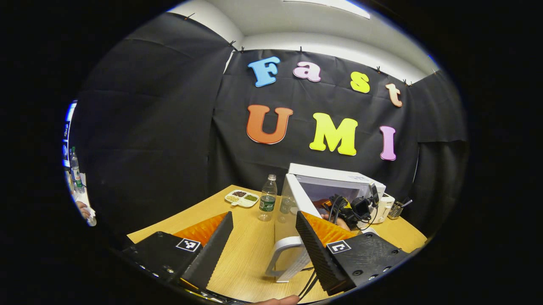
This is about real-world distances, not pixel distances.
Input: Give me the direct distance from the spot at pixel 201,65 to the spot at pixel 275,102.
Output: 61.5 centimetres
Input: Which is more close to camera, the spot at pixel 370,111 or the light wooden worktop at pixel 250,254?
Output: the light wooden worktop at pixel 250,254
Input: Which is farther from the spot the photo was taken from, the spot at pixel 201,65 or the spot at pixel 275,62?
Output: the spot at pixel 275,62
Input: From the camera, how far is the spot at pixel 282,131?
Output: 85.9 centimetres
